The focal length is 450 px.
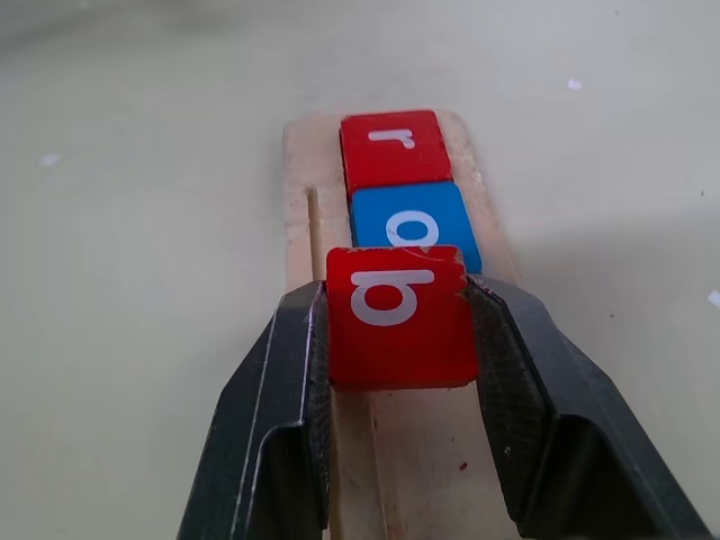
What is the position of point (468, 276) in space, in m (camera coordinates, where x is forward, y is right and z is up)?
(0.097, 0.025, -0.001)

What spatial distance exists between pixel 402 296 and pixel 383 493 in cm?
4.1

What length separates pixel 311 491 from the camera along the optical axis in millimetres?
64

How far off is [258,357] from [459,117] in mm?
115

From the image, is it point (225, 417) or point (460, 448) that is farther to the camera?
point (460, 448)

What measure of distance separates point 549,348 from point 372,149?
0.284 ft

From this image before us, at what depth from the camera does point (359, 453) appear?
9.5 centimetres

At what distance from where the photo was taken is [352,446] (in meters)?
0.096

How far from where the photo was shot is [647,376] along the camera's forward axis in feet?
0.342

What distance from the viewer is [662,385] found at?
0.338ft

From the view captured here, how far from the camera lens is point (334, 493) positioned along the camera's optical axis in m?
0.090

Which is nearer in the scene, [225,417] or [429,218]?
[225,417]

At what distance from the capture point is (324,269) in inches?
4.67

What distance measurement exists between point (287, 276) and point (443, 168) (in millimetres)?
56

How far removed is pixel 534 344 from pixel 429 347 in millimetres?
27

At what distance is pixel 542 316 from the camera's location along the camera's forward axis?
73 millimetres

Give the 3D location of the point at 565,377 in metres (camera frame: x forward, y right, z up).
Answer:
(0.062, 0.030, -0.015)

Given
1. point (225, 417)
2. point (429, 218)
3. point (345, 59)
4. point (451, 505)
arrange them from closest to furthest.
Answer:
point (225, 417), point (451, 505), point (429, 218), point (345, 59)

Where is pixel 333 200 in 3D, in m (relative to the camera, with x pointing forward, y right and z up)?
(0.130, -0.006, 0.020)

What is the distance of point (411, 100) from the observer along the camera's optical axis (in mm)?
157

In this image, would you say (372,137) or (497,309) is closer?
(497,309)

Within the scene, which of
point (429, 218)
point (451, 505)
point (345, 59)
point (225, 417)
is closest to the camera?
point (225, 417)

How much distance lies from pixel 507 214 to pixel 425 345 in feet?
0.191
